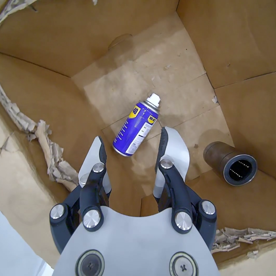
- How far is the dark metal cylinder at <229, 161> away from the blue spray can at <137, 125> (inches)? Number only.
= 5.7
- How long is the blue spray can at <137, 125> in actual size (inches)? Number only.
= 4.6
- Can you estimate how wide the blue spray can at <137, 125> actually is (inches)? Number only.
= 1.7
